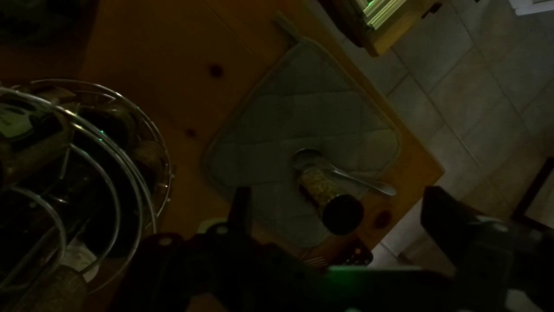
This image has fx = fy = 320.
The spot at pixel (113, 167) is 14 cm above the table.
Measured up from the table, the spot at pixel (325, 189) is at 7 cm.
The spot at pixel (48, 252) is 16 cm above the table.
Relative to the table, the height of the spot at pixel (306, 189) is 4 cm.
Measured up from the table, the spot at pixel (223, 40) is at 0 cm.
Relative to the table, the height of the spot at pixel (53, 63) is 0 cm.
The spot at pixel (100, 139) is 15 cm above the table.
